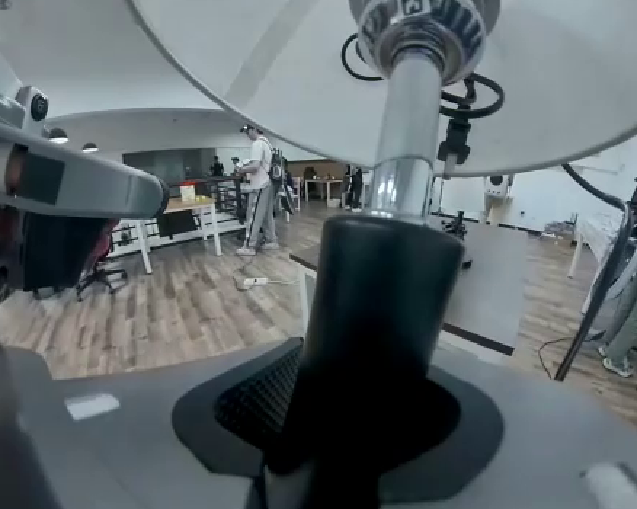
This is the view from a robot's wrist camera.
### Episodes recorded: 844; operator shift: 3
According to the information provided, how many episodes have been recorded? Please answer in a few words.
844 episodes

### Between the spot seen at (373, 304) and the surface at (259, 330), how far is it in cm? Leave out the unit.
159.8

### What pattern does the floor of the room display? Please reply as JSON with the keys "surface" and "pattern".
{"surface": "floor", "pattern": "wood-grain planks"}

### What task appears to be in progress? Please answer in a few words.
Unclear from this view.

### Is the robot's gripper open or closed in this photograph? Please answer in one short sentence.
The state of the gripper cannot be determined, as no gripper jaws are clearly visible.

